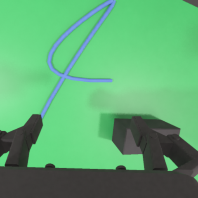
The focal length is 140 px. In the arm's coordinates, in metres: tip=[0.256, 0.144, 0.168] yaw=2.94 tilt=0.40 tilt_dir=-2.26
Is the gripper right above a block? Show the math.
Block: pixel (127, 139)
Spot straight below the gripper: (73, 97)
Gap right in the picture ≈ 0.077 m
Gap up in the picture ≈ -0.057 m
Picture right, in the arm's axes = (cos(yaw), sin(yaw)) = (cos(2.94), sin(2.94)) = (-0.980, 0.200)
Picture up, in the arm's axes = (-sin(yaw), cos(yaw)) = (-0.200, -0.980)
Move = gap right × picture right + gap up × picture up = 0.077 × (-0.980, 0.200) + (-0.057) × (-0.200, -0.980) = (-0.064, 0.071) m
New position = tip + move = (0.256, 0.144) + (-0.064, 0.071) = (0.192, 0.215) m
Length of the move = √((-0.064)² + 0.071²) = 0.096 m
Lined up (within 0.02 m)? 0.096 ≥ 0.02, so no
